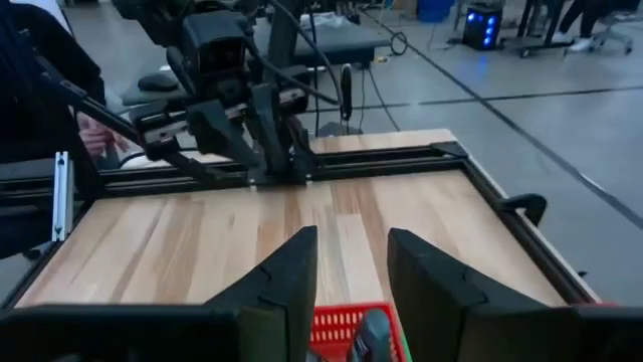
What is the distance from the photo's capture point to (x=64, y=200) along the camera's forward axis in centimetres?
54.6

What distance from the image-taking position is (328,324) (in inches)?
14.24

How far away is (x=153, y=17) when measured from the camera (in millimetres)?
299

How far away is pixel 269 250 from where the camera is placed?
50.2 cm

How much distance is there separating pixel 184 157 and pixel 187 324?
0.615 m

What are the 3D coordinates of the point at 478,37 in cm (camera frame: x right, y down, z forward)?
(218.4, -201.6, 448.7)

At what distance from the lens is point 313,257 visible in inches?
3.51

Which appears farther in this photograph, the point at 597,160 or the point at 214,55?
the point at 597,160

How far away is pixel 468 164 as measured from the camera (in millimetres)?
642

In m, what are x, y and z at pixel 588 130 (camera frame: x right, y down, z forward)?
(2.128, -0.419, 2.569)

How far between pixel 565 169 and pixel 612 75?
231.1cm

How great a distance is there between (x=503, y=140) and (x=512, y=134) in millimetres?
159

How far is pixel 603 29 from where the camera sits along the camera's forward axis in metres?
4.207

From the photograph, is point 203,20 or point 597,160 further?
point 597,160

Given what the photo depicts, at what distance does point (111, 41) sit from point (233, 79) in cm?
473.3

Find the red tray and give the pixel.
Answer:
(346, 330)

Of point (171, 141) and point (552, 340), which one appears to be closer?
point (552, 340)

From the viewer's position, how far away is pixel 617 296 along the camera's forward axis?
1.359 m
